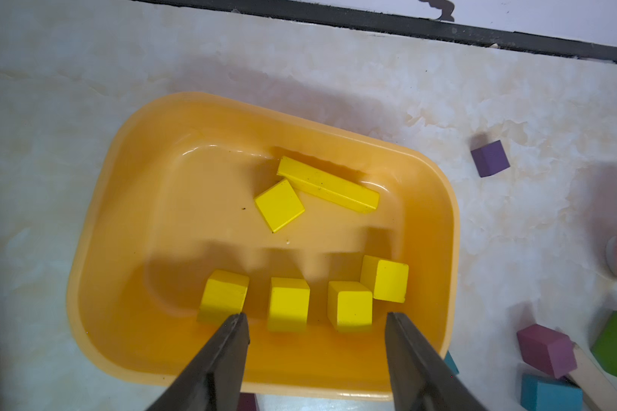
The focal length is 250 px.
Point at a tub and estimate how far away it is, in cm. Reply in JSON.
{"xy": [105, 213], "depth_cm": 15.0}
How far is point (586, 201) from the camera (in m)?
0.32
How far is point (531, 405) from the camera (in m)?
0.25
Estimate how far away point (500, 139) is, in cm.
28.4
